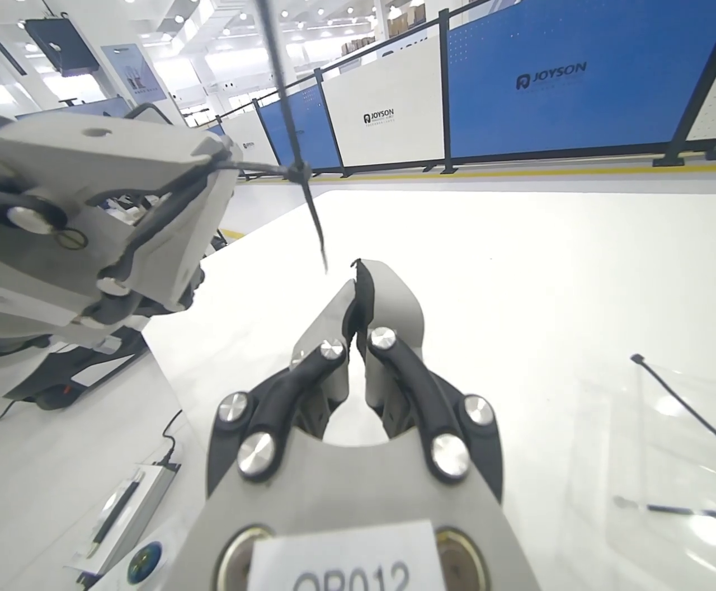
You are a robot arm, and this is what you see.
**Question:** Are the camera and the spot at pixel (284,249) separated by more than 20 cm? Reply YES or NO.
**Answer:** YES

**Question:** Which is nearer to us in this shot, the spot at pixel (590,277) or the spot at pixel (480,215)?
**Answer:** spot at pixel (590,277)

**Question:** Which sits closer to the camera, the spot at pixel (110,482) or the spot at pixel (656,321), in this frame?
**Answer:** spot at pixel (656,321)

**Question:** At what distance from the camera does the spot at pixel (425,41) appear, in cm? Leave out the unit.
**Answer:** 190.1

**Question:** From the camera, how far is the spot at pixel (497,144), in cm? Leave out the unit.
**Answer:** 204.7

